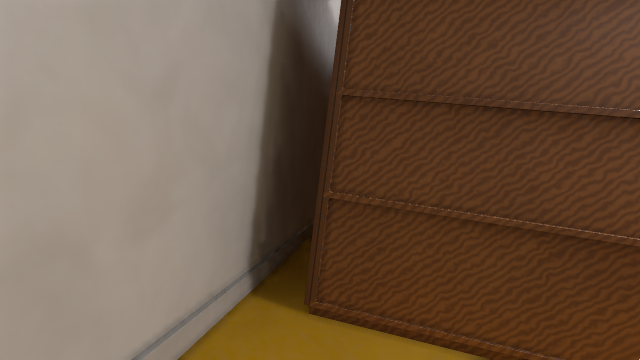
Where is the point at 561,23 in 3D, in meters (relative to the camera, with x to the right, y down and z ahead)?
(0.984, -0.637, 1.214)

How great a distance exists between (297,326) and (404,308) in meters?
0.520

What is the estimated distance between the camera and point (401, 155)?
54.80 inches

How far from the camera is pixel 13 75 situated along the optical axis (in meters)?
0.556

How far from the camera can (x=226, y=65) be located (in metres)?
1.215

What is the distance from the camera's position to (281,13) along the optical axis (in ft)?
5.428

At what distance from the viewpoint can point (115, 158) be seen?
2.577 ft

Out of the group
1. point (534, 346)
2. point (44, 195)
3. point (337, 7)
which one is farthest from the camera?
point (337, 7)

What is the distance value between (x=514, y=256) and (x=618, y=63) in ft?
2.855

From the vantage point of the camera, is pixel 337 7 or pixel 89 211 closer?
pixel 89 211

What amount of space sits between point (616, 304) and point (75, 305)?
190.4 cm

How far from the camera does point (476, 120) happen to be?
1.309 metres

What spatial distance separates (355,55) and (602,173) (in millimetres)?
1149

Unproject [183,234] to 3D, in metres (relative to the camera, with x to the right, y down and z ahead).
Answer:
(-0.504, 0.201, 1.100)

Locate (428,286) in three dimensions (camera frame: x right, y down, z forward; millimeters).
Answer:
(510, 500, 1400)

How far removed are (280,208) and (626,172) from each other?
5.792 ft

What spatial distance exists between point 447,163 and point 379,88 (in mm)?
465

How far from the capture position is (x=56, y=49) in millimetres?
618

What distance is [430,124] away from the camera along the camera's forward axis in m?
1.354

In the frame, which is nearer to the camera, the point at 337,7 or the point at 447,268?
the point at 447,268

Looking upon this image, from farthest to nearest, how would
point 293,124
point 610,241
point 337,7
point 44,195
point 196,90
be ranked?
point 337,7 → point 293,124 → point 610,241 → point 196,90 → point 44,195

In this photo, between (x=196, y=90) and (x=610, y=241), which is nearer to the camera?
(x=196, y=90)

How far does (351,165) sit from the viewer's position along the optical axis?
4.754 feet
